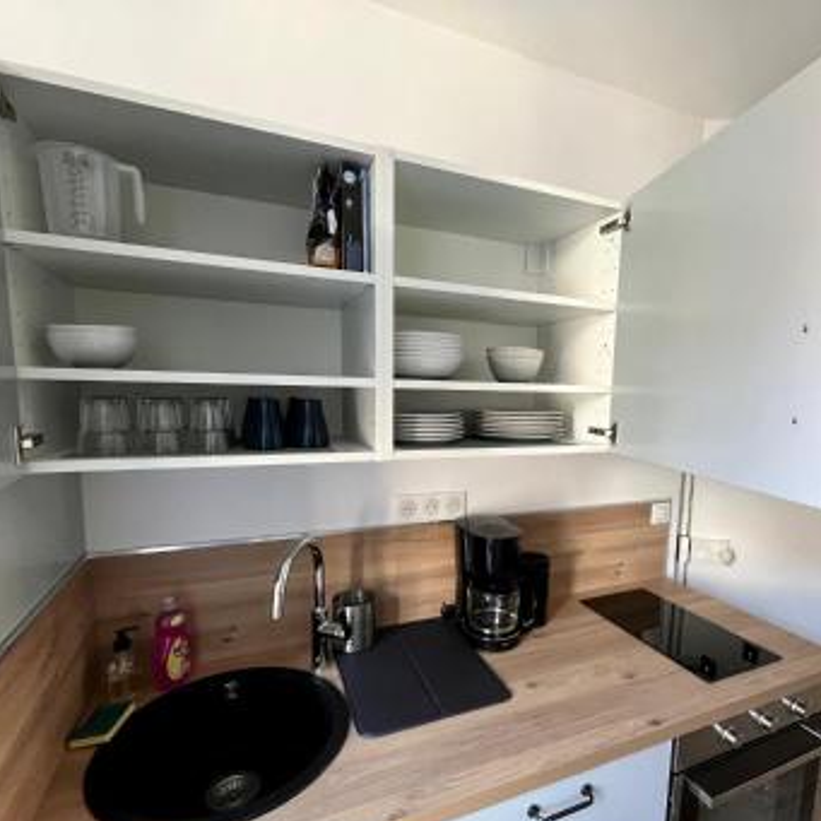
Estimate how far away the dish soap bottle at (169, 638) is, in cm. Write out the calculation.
Edge pixels: (172, 596), (168, 689)
Actual size ≈ 19.4 cm
Size in pixels = √((172 - 168)² + (689 - 596)²) = 93 px
Focal length ≈ 480 px
Depth = focal length × actual size / size in pixels = 480 × 19.4 / 93 = 100.1 cm
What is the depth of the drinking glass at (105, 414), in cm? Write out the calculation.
Edge pixels: (79, 414), (131, 414)
Actual size ≈ 8.9 cm
Size in pixels = 131 - 79 = 52 px
Depth = focal length × actual size / size in pixels = 480 × 8.9 / 52 = 82.2 cm
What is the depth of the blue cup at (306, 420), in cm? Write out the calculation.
Edge pixels: (306, 397), (306, 449)
Actual size ≈ 10.4 cm
Size in pixels = 449 - 397 = 52 px
Depth = focal length × actual size / size in pixels = 480 × 10.4 / 52 = 96.0 cm
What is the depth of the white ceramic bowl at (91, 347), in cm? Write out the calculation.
Edge pixels: (46, 344), (137, 344)
Actual size ≈ 14.3 cm
Size in pixels = 137 - 46 = 91 px
Depth = focal length × actual size / size in pixels = 480 × 14.3 / 91 = 75.4 cm
